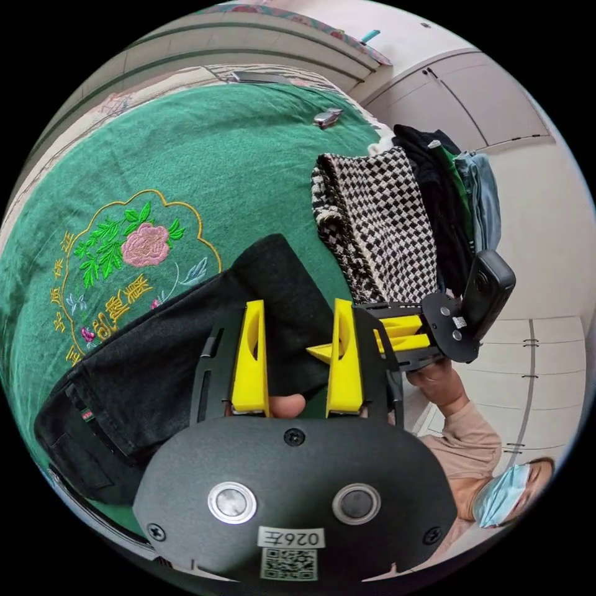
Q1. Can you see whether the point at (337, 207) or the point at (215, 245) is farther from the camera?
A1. The point at (337, 207).

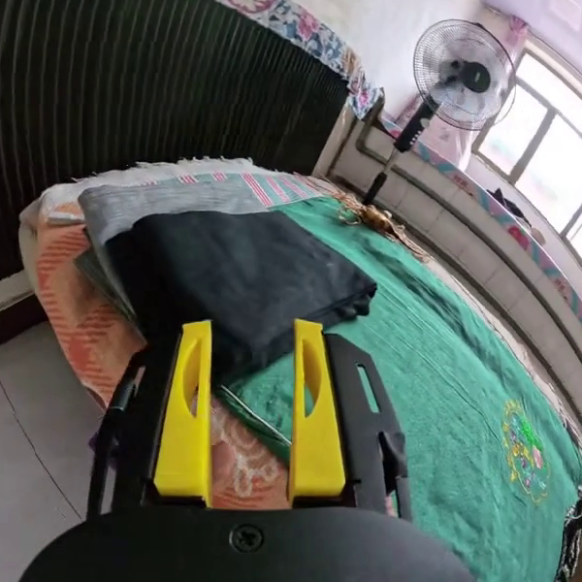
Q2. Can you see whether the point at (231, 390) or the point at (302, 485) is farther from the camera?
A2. The point at (231, 390).

